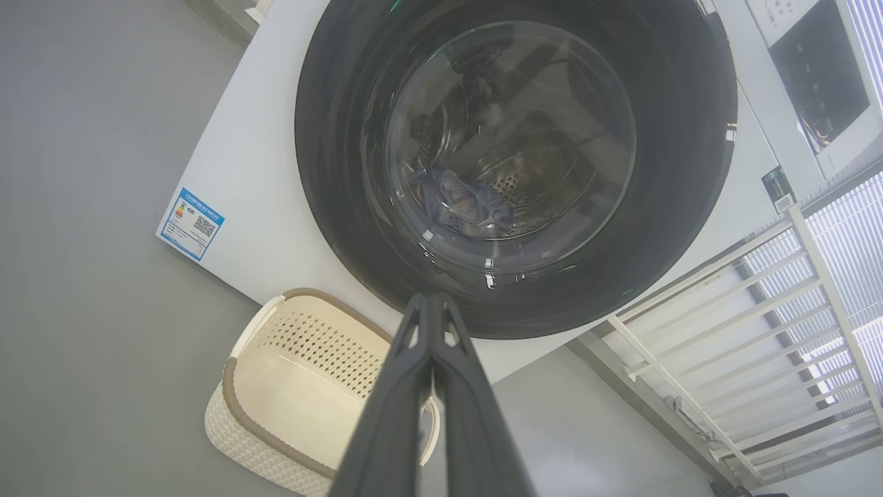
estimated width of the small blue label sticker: 2.7 inches
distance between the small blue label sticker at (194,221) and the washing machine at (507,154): 18.2 inches
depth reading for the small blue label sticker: 19.0 inches
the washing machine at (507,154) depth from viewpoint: 17.2 inches
